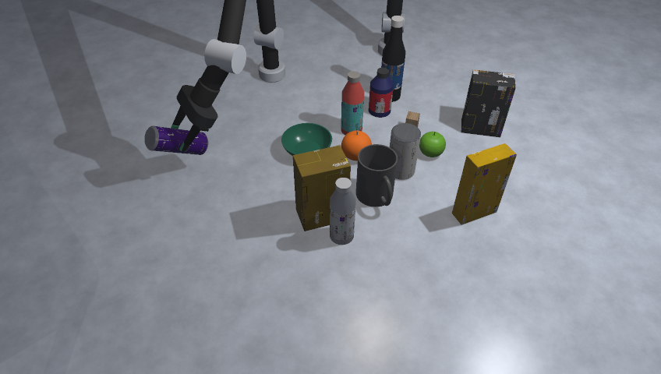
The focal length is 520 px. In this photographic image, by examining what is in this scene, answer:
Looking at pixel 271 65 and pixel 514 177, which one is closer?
pixel 514 177

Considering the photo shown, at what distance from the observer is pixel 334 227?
1.05 m

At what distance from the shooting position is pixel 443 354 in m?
0.92

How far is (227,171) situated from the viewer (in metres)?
1.24

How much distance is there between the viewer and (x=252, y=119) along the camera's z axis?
1.38 metres

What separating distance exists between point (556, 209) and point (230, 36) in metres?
0.80

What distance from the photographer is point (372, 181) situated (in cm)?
110.6

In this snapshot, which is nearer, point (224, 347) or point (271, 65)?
point (224, 347)

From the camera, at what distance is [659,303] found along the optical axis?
99.2cm

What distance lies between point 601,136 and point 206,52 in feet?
3.26

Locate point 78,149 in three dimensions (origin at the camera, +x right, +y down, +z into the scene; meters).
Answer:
(-0.623, -0.093, 1.292)

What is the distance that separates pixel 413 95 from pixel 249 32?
60.0 centimetres

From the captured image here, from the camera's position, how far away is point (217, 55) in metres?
1.03

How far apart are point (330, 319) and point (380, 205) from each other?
304 mm

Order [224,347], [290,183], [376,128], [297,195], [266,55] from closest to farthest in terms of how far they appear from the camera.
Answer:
1. [224,347]
2. [297,195]
3. [290,183]
4. [376,128]
5. [266,55]

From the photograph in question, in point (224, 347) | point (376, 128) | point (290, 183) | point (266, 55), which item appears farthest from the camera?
point (266, 55)

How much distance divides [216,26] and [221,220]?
0.85 metres

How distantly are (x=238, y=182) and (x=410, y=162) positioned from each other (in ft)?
1.30

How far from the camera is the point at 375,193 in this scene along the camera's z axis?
1.13 meters

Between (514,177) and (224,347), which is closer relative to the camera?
(224,347)

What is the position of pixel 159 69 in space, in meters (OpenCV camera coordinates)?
(-0.504, -0.346, 1.540)

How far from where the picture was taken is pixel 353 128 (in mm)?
1311

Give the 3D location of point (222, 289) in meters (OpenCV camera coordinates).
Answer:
(-0.208, 0.198, 1.009)
